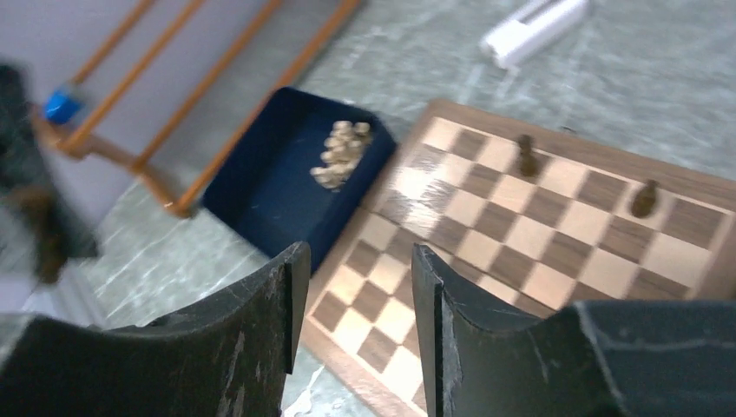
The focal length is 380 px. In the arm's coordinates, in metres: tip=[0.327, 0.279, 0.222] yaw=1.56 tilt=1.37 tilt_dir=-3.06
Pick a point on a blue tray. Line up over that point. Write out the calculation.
Blue tray: pixel (266, 199)
Going straight down, the gripper lands at: (469, 334)
Error right in the picture ≈ -0.240 m
Error up in the picture ≈ 0.181 m
Picture right, in the arm's axes = (cos(yaw), sin(yaw)) = (cos(1.56), sin(1.56)) = (0.011, 1.000)
Picture up, in the arm's axes = (-sin(yaw), cos(yaw)) = (-1.000, 0.011)
Move = error right * picture right + error up * picture up = -0.240 * (0.011, 1.000) + 0.181 * (-1.000, 0.011) = (-0.184, -0.238) m
Target = tip + move = (0.327, 0.279) + (-0.184, -0.238) = (0.143, 0.041) m
Length of the move = sqrt((-0.184)^2 + (-0.238)^2) = 0.301 m
Already lined up (within 0.02 m)? 0.301 >= 0.02, so no
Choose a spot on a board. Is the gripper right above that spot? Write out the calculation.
Board: pixel (540, 234)
Going straight down, the gripper lands at: (469, 334)
Error right in the picture ≈ 0.071 m
Error up in the picture ≈ 0.069 m
Picture right, in the arm's axes = (cos(yaw), sin(yaw)) = (cos(1.56), sin(1.56)) = (0.011, 1.000)
Picture up, in the arm's axes = (-sin(yaw), cos(yaw)) = (-1.000, 0.011)
Move = error right * picture right + error up * picture up = 0.071 * (0.011, 1.000) + 0.069 * (-1.000, 0.011) = (-0.068, 0.072) m
Target = tip + move = (0.327, 0.279) + (-0.068, 0.072) = (0.259, 0.351) m
Length of the move = sqrt((-0.068)^2 + 0.072^2) = 0.099 m
Lined up (within 0.02 m)? 0.099 >= 0.02, so no
